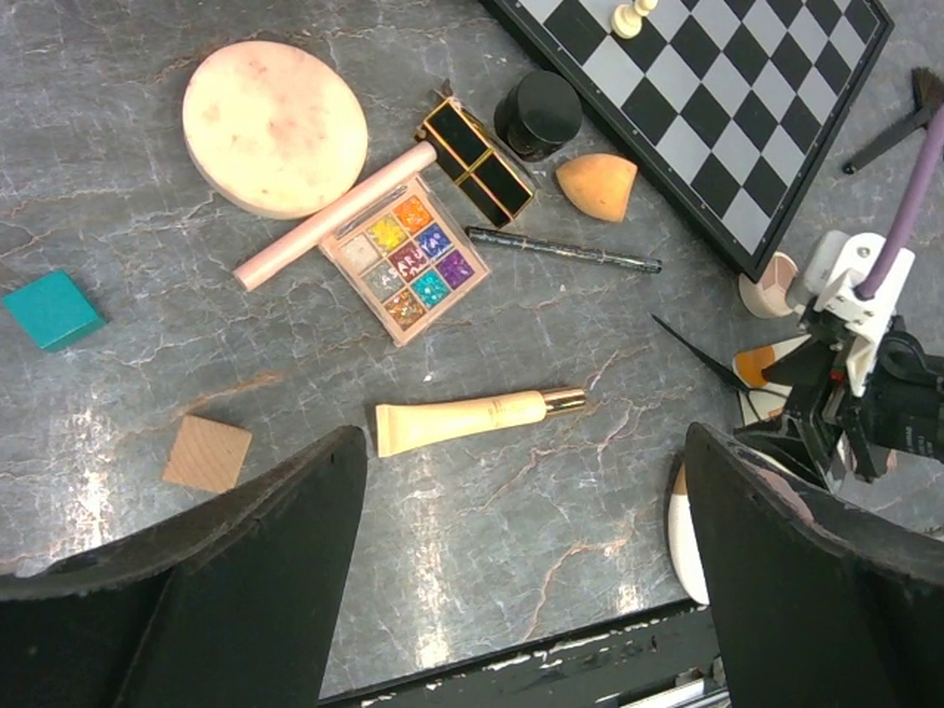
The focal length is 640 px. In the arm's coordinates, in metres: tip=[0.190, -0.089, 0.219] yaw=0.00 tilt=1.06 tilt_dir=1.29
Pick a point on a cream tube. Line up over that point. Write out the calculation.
Cream tube: at (413, 427)
Going straight down, the gripper lands at: (345, 433)
Error right in the image ≈ 0.034 m
Error up in the image ≈ 0.003 m
Image right, in the arm's axes = (cos(yaw), sin(yaw)) = (cos(0.00), sin(0.00)) = (1.000, 0.000)
Image up, in the arm's axes = (-sin(yaw), cos(yaw)) = (0.000, 1.000)
Move = error right × image right + error up × image up = 0.034 × (1.000, 0.000) + 0.003 × (0.000, 1.000) = (0.034, 0.003) m
Goal = tip + move = (0.190, -0.089) + (0.034, 0.003) = (0.224, -0.086) m
Length of the move = √(0.034² + 0.003²) = 0.034 m
Lined up before moving (within 0.02 m)? 0.034 ≥ 0.02, so no
